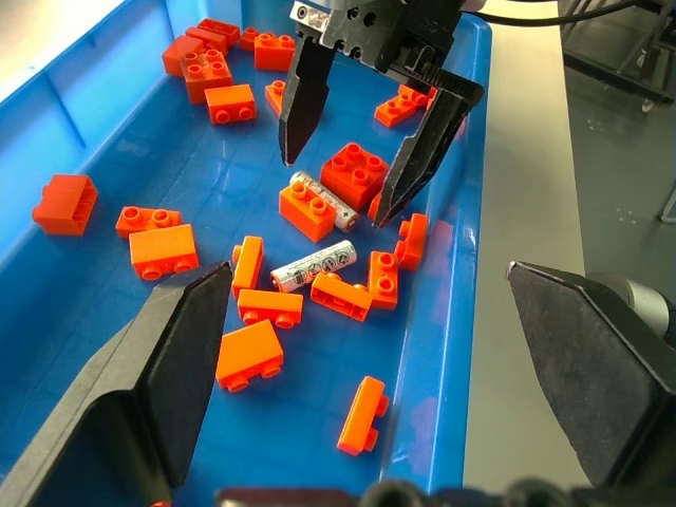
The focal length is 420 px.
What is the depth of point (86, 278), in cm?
20.2
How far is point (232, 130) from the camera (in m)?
0.27
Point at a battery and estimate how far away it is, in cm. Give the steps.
Location: (299, 274)
Edge pixels: (274, 284), (355, 249)
Size in pixels = √((355 - 274)² + (284 - 249)²) = 88 px
Physical size ≈ 4.5 cm
Distance = focal length × physical size / size in pixels = 420 × 4.5 / 88 = 21.5 cm
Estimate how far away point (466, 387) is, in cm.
13.8
